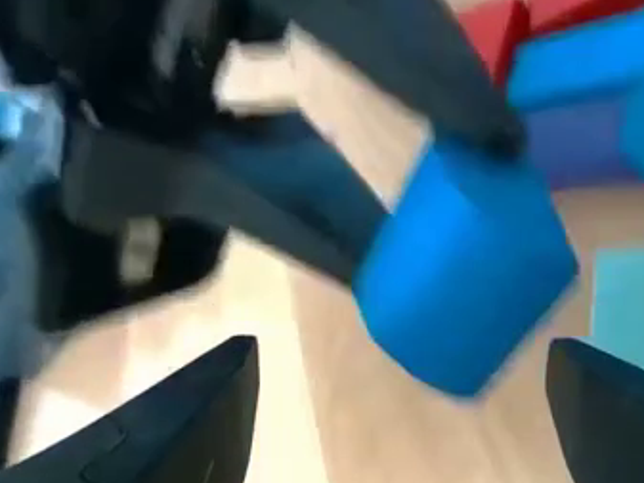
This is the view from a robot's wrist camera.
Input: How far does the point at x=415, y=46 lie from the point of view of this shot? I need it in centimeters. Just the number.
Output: 10.1
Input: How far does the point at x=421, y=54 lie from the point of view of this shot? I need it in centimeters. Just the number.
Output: 10.0
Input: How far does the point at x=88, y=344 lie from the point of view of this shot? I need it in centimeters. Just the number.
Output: 43.9
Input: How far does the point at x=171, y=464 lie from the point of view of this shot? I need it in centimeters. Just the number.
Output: 6.7
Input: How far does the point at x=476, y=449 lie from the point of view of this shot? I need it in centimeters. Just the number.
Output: 17.8
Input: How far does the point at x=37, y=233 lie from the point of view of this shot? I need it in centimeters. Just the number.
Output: 16.0
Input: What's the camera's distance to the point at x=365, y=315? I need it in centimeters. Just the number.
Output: 10.9
